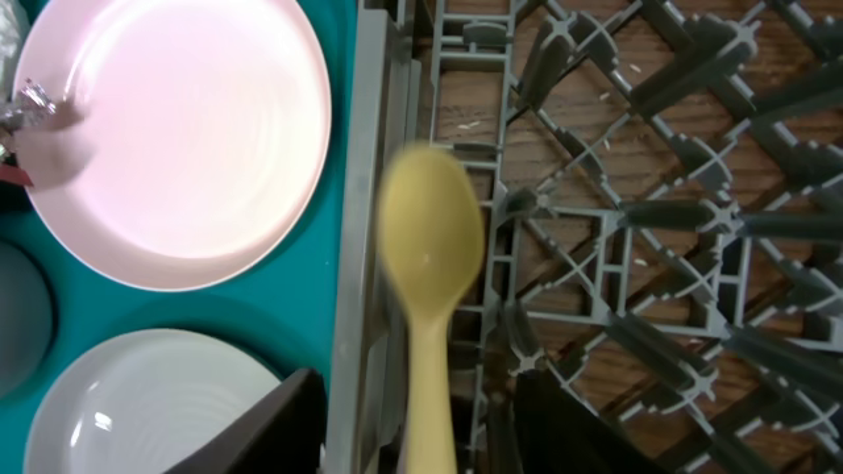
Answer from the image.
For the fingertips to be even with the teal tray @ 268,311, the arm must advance 0.130 m.
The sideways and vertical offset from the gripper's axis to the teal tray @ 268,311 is 0.086 m to the left and 0.069 m down.
